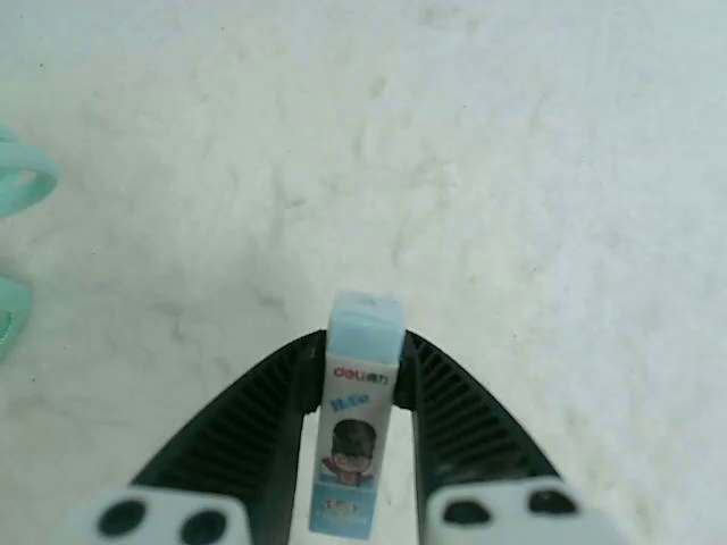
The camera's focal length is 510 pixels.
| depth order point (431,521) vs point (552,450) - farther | Point (552,450). |
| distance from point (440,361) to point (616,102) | 16.1 cm. |
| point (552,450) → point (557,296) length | 5.7 cm. |
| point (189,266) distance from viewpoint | 19.3 cm. |
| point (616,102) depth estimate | 22.0 cm. |
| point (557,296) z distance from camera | 19.9 cm. |
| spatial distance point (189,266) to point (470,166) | 11.8 cm. |
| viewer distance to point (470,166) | 21.0 cm. |
